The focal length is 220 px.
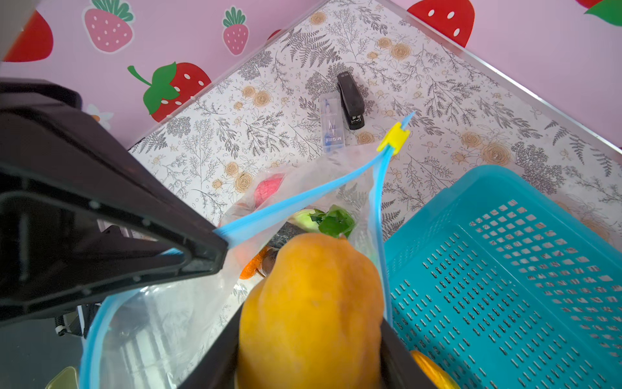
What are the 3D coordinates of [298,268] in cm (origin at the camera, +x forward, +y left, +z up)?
(7.0, 0.3, -2.4)

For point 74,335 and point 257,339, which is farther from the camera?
point 74,335

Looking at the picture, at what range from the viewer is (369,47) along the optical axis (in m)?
0.470

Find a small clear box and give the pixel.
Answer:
(331, 124)

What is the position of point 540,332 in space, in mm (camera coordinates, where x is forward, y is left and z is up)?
(274, -293, -169)

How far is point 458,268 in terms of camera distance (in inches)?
12.23

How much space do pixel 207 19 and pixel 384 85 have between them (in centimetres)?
40.1

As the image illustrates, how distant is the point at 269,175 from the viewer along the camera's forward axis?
41.4 centimetres

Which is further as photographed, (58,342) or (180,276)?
(58,342)

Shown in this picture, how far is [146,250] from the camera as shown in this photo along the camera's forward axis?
3.84 inches

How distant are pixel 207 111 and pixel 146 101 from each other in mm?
155

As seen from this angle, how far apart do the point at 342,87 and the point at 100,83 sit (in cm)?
48.3

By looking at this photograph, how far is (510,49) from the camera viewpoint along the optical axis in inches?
15.18

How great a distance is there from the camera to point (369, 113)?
0.419 meters

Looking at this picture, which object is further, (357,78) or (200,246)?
(357,78)

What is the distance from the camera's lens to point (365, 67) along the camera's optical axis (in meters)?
0.455

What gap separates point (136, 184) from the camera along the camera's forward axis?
3.27 inches

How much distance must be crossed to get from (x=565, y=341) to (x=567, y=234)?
0.147 meters

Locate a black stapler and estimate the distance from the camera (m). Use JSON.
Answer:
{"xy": [351, 101], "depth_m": 0.384}
